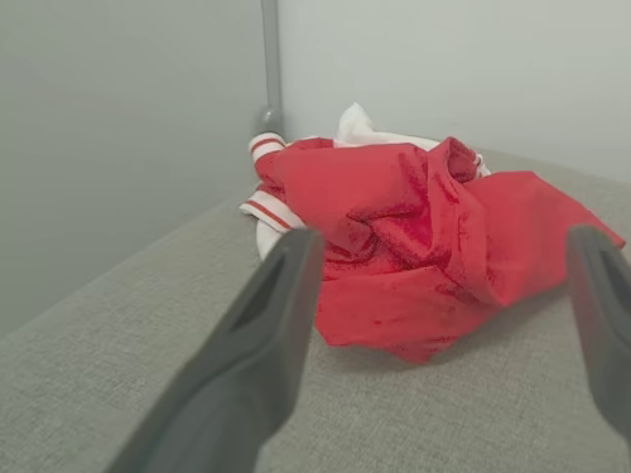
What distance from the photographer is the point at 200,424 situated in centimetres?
7.4

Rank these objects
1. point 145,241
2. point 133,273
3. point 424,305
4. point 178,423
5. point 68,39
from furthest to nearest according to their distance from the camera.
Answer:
point 145,241, point 68,39, point 133,273, point 424,305, point 178,423

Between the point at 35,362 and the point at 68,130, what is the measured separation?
0.38 meters

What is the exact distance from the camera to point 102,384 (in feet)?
1.07

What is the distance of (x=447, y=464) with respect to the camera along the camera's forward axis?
0.26 m

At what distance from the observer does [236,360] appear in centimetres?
8.1

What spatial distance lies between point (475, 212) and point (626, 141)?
1.542ft

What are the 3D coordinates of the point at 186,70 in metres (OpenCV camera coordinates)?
(-0.150, -0.198, 0.772)

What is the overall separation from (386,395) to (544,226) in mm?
124

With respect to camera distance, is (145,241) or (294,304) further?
(145,241)

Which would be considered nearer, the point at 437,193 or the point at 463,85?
the point at 437,193

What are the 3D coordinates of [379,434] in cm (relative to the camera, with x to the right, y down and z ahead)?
(2.7, 8.6, 27.3)

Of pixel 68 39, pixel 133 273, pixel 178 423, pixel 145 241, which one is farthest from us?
pixel 145 241

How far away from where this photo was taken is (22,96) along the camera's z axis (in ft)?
2.07

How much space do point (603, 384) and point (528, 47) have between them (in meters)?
0.68

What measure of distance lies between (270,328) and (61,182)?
0.66 meters

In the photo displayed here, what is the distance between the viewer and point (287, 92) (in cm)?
93.2

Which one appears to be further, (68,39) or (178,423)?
(68,39)

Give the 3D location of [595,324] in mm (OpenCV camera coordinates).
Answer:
(38, 12, 80)

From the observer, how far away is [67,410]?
0.32m

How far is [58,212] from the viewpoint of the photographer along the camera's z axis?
701 mm

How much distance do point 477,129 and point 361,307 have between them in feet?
1.76

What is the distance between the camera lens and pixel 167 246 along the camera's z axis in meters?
0.43
